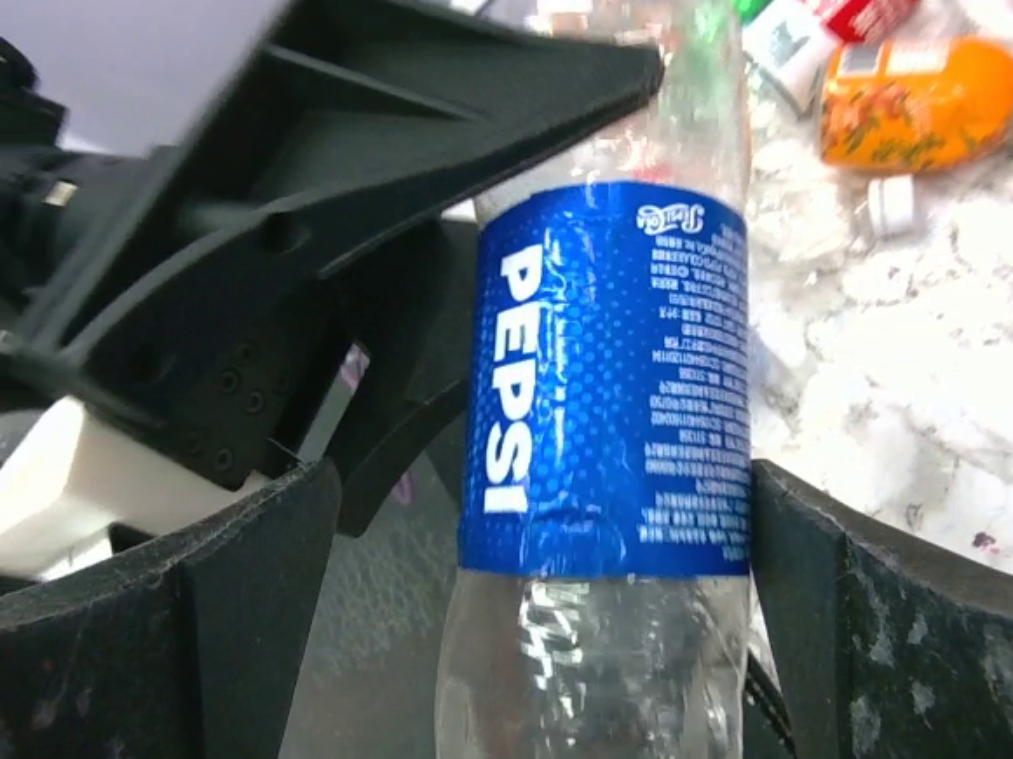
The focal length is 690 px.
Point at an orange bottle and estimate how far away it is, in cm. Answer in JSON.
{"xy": [909, 107], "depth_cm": 33.7}
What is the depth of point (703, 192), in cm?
13.9
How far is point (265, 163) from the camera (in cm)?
14.0
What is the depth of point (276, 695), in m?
0.117
